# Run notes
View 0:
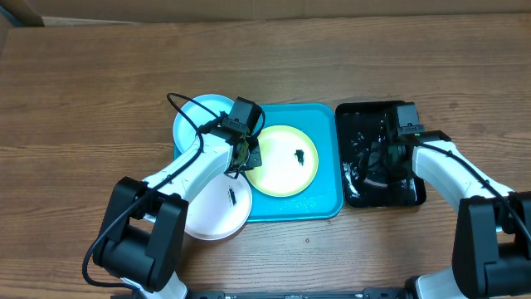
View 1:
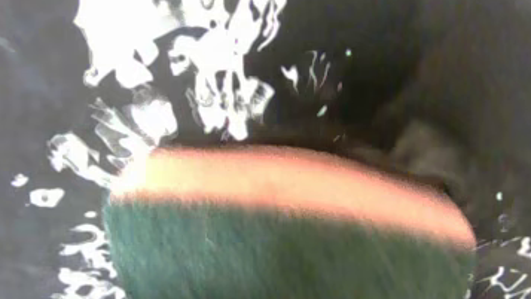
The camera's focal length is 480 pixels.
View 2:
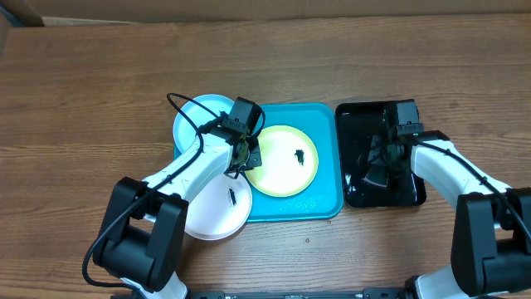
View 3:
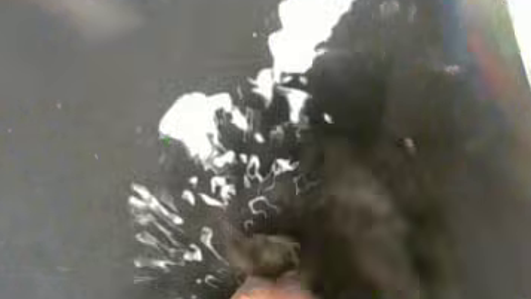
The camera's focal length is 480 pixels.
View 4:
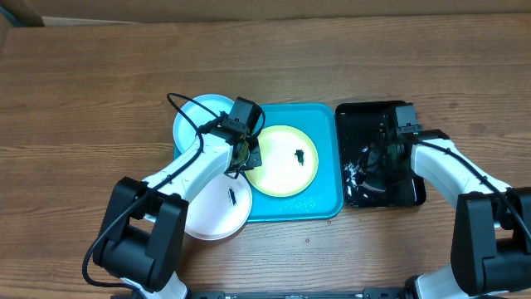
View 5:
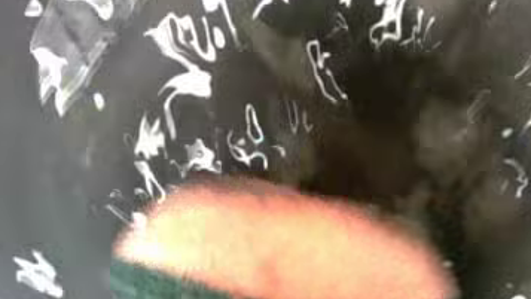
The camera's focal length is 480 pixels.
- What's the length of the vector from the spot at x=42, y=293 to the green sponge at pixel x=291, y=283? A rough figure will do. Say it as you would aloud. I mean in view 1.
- Sixty millimetres
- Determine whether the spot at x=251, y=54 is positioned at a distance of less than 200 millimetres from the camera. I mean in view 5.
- Yes
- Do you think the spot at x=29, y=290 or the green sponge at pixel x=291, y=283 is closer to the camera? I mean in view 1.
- The green sponge at pixel x=291, y=283
